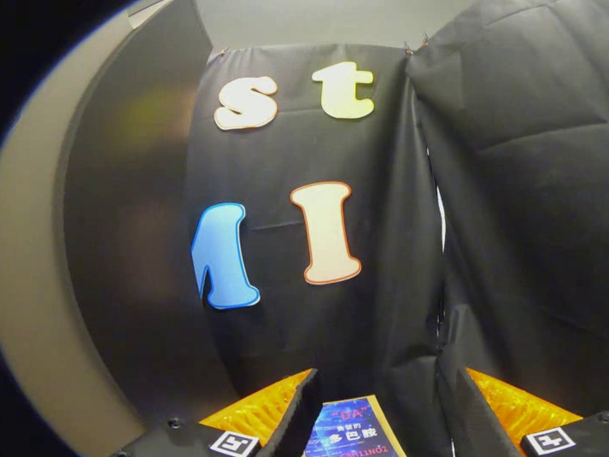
The real-world distance between pixel (514, 263) and pixel (188, 290) is approximately 0.646 m.
Pixel (594, 270) lies at roughly 0.220 m from the camera.
The straight-line distance between pixel (262, 149) and pixel (385, 306) is 0.652 m.
